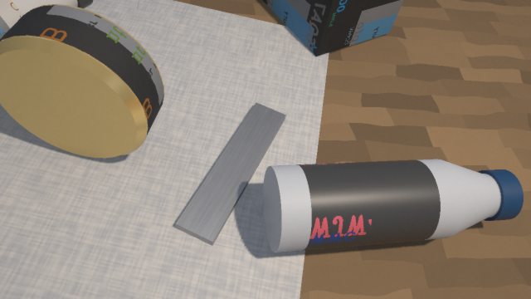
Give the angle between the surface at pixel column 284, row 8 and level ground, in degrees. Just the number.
90

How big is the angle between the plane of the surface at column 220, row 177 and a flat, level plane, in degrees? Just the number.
0

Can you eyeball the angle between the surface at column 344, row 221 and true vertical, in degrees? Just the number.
39

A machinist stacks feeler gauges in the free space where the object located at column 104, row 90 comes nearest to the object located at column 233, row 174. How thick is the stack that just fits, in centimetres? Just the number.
4

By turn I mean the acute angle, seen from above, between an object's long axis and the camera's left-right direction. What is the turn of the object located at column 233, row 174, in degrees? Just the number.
66

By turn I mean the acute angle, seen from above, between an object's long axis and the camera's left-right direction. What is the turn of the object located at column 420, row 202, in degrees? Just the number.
9

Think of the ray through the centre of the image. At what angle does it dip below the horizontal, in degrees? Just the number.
51

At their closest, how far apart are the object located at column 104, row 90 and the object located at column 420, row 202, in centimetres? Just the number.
7

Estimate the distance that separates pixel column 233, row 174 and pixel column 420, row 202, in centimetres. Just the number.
11

